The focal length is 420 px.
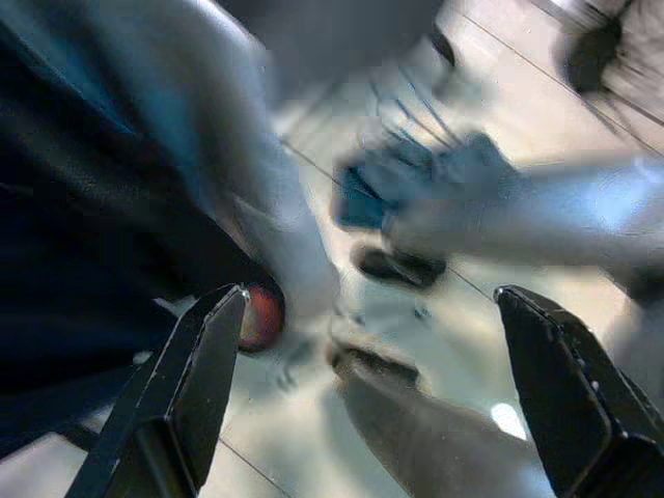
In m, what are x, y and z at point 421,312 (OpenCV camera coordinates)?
(0.183, 0.128, 0.840)

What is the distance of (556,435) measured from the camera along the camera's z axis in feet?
0.256

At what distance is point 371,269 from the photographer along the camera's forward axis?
33.48 inches

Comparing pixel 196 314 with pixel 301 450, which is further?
pixel 301 450

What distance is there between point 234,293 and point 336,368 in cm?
73.5

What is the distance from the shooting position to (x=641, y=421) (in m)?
0.064

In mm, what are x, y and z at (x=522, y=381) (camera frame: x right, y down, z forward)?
(44, 30, 95)

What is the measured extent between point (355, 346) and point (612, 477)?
0.772 m

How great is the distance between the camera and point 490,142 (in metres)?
0.908

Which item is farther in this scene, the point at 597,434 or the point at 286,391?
the point at 286,391

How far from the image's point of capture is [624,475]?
66mm

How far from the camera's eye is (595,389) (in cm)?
7.1

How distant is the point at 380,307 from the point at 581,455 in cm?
77.2

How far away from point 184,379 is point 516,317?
7.6 cm

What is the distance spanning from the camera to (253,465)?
0.783m

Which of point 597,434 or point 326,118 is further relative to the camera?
point 326,118

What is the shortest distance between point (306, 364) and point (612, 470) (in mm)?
778

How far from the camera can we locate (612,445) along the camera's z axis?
2.60 inches

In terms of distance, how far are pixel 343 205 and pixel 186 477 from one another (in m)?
0.791

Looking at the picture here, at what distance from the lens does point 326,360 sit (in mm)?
820

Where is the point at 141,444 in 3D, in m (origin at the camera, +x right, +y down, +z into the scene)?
(-0.030, 0.031, 0.065)
